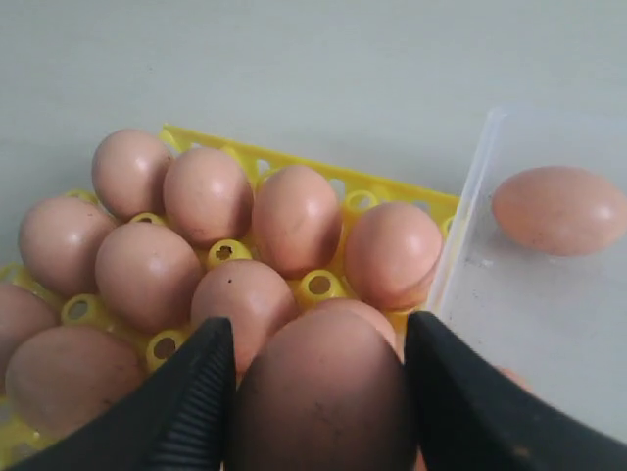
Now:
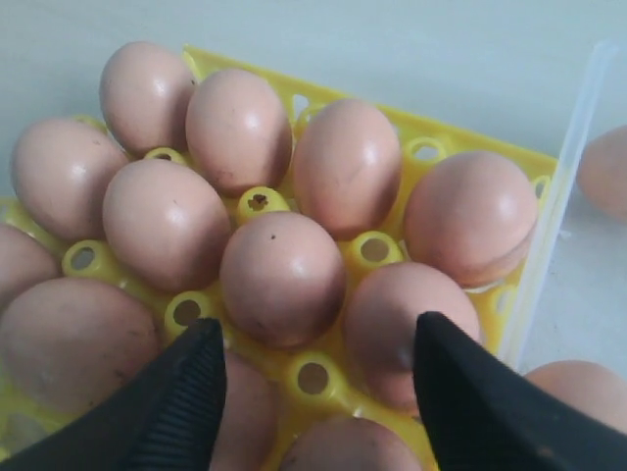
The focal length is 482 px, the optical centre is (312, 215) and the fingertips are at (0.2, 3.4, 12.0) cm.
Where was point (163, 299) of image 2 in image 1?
[144, 339]
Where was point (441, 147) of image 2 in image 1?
[373, 197]
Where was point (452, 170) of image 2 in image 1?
[372, 218]
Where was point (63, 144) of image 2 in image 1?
[62, 218]
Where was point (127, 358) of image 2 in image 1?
[114, 388]
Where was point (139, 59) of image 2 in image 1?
[124, 144]
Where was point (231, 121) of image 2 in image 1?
[200, 189]
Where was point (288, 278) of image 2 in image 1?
[244, 313]
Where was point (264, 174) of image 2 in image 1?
[229, 229]
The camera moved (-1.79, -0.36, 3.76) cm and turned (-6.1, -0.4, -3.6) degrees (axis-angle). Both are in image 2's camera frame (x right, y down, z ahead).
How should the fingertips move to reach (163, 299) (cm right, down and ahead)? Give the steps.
Match in image 1: (144, 339)
Lens distortion: small
With the camera's turn undone = (144, 339) rotated by (6.1, 0.4, 3.6) degrees = (145, 275)
Parallax in y = 275 − 299 = -24 px
Pixels from centre = 275 − 215 = 60 px
Depth = (focal length × move down − pixels from centre × move ahead) ÷ parallax = (482 × (-0.36) − 60 × 3.76) ÷ (-24) = (-173.52 − 225.6) ÷ (-24) = -399.12 ÷ (-24) = 16.6 cm
Right of the camera = (x − centre x) × depth ÷ focal length = (163 − 312) × 16.6 ÷ 482 = -5.1 cm
Down from the camera = (y − centre y) × depth ÷ focal length = (299 − 215) × 16.6 ÷ 482 = 2.9 cm
From the fingertips = (right, down, depth) − fingertips = (-5.1, 2.9, 16.6) − (0.2, 3.4, 12.0) = (-5.3, -0.5, 4.6) cm
Is that point where the fingertips would close? no
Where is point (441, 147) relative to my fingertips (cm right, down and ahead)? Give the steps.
Match in image 1: (373, 197)
Lens distortion: small
With the camera's turn undone = (373, 197) rotated by (6.1, 0.4, 3.6) degrees = (380, 149)
Parallax in x = 380 − 441 = -61 px
Pixels from centre = 380 − 312 = 68 px
Depth = (focal length × move right − pixels from centre × move ahead) ÷ parallax = (482 × (-1.79) − 68 × 3.76) ÷ (-61) = (-862.78 − 255.68) ÷ (-61) = -1118.46 ÷ (-61) = 18.3 cm
Right of the camera = (x − centre x) × depth ÷ focal length = (441 − 312) × 18.3 ÷ 482 = 4.9 cm
Down from the camera = (y − centre y) × depth ÷ focal length = (147 − 215) × 18.3 ÷ 482 = -2.6 cm
From the fingertips = (right, down, depth) − fingertips = (4.9, -2.6, 18.3) − (0.2, 3.4, 12.0) = (4.7, -6.0, 6.3) cm
Is that point where the fingertips would close? no
